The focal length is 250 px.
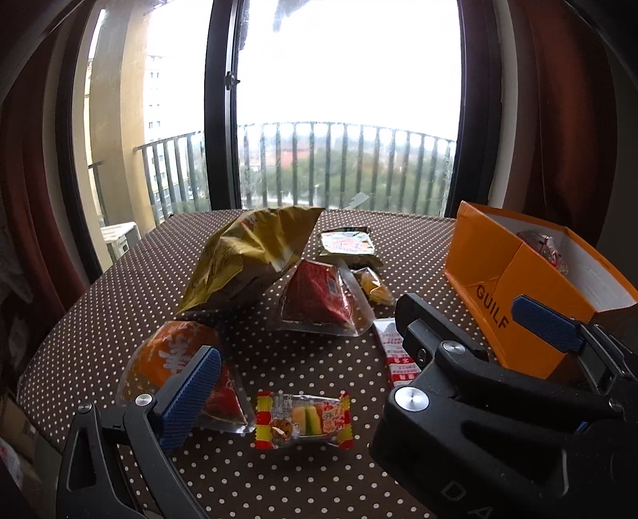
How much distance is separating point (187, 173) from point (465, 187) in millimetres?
2133

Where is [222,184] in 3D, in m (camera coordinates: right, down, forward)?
(-0.287, -0.264, 0.626)

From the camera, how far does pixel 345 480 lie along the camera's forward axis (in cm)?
12.6

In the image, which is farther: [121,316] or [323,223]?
[323,223]

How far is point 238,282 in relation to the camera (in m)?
0.197

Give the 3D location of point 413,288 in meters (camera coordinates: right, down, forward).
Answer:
(0.124, 0.016, 0.316)

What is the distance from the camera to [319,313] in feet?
0.780

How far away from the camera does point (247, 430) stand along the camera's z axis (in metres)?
0.154

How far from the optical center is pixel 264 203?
29.48 inches

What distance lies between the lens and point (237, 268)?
18.3cm

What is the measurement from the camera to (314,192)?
0.740 metres

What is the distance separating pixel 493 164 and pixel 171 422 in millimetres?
876

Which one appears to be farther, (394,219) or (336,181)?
(336,181)

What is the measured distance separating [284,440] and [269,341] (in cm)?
10.9

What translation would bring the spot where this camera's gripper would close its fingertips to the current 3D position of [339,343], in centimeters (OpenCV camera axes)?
(1.7, 3.1, 10.6)

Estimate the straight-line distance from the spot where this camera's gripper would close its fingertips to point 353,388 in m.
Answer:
0.092

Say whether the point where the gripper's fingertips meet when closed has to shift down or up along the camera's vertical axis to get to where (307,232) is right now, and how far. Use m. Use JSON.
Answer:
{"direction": "up", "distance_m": 0.084}

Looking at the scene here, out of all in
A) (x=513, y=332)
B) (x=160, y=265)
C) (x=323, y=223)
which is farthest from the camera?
(x=323, y=223)

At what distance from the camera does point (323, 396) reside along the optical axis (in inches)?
7.35

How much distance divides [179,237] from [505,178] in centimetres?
87.5

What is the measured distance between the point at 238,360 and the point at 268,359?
2.9cm

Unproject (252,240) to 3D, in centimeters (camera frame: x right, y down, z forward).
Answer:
(-6.1, -3.1, 20.7)

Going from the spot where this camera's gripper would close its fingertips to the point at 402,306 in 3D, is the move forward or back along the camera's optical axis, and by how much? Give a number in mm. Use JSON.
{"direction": "back", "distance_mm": 22}

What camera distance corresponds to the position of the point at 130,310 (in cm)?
25.1

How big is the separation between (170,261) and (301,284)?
0.266m

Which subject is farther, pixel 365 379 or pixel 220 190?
pixel 220 190

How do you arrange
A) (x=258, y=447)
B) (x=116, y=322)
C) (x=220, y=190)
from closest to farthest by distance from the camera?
1. (x=258, y=447)
2. (x=116, y=322)
3. (x=220, y=190)
